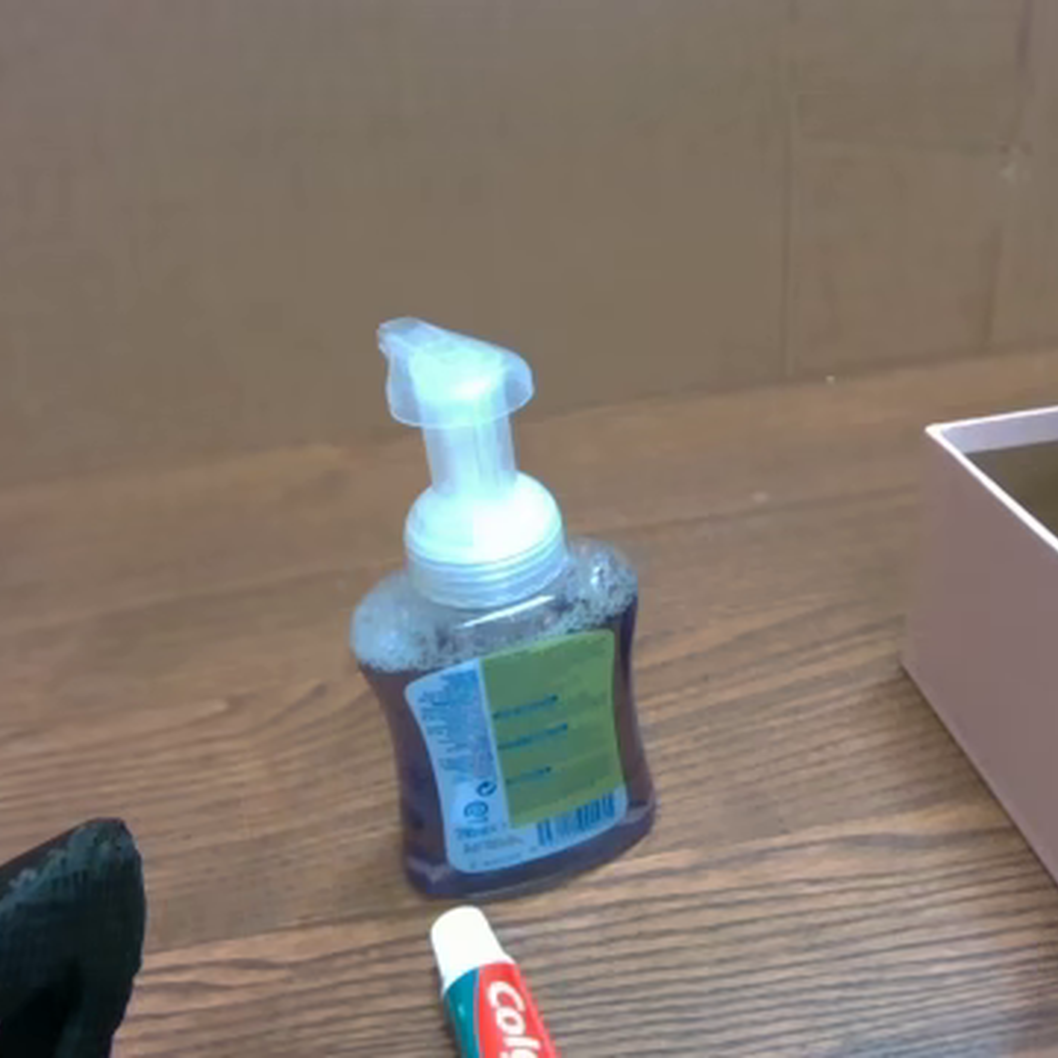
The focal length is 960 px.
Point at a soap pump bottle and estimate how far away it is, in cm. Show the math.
Location: (492, 630)
Edge pixels: (357, 616), (635, 592)
Size in the image = sqrt((635 - 357)^2 + (616 - 592)^2) = 279 px
Real size: about 7.7 cm
Depth = focal length * real size / size in the image = 960 * 7.7 / 279 = 26.5 cm
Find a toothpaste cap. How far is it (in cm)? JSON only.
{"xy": [468, 950], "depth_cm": 26.0}
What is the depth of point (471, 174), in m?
0.545
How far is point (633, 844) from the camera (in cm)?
31.2
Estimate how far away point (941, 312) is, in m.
0.638
